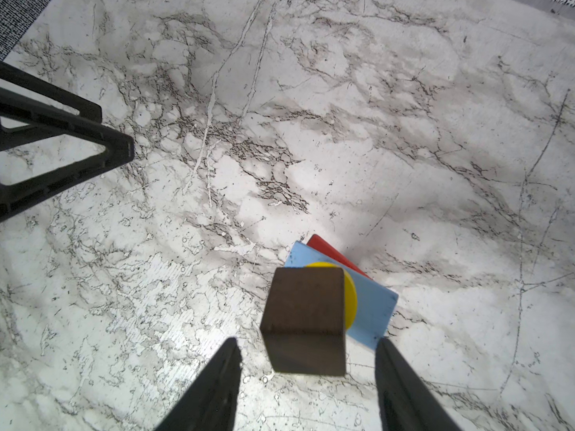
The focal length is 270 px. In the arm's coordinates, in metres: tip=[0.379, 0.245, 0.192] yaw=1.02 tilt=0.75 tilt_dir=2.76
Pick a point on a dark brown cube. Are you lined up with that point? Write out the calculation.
Dark brown cube: pixel (306, 316)
Spot straight below the gripper: (306, 354)
Error right in the picture ≈ 0.001 m
Error up in the picture ≈ 0.012 m
Picture right, in the arm's axes = (cos(yaw), sin(yaw)) = (cos(1.02), sin(1.02)) = (0.523, 0.852)
Picture up, in the arm's axes = (-sin(yaw), cos(yaw)) = (-0.852, 0.523)
Move = error right × picture right + error up × picture up = 0.001 × (0.523, 0.852) + 0.012 × (-0.852, 0.523) = (-0.010, 0.007) m
New position = tip + move = (0.379, 0.245) + (-0.010, 0.007) = (0.369, 0.252) m
Distance to move = √((-0.010)² + 0.007²) = 0.012 m
Lined up (within 0.02 m)? 0.012 < 0.02, so yes
